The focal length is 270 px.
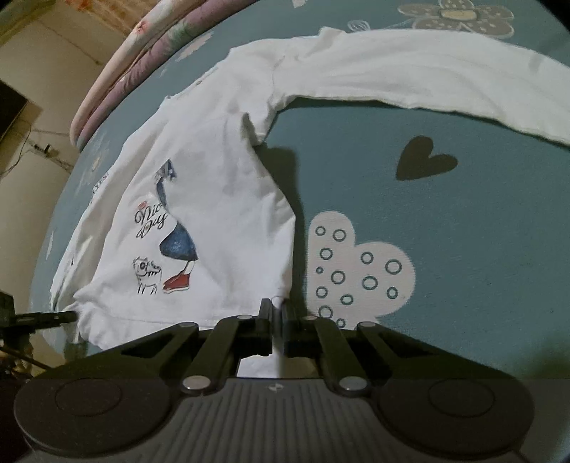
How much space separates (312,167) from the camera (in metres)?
0.20

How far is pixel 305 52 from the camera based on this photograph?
26.4 centimetres

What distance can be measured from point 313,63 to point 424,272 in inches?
9.90

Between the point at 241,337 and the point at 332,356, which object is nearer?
the point at 332,356

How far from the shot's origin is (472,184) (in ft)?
0.42

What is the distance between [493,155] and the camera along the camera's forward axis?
12.2 cm

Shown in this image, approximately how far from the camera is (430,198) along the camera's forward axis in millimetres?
142

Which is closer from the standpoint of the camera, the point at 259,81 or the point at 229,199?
the point at 229,199

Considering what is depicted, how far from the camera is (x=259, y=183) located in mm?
177

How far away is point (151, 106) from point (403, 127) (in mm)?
625

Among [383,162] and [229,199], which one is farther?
[229,199]

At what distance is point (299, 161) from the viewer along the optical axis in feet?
0.69

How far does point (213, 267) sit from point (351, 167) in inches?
4.88

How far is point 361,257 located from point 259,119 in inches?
7.22

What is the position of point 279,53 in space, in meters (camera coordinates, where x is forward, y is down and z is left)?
(0.298, -0.266, -0.005)

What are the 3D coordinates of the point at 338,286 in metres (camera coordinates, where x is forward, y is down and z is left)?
(0.160, 0.026, -0.039)

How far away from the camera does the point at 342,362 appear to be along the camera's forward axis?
0.07m
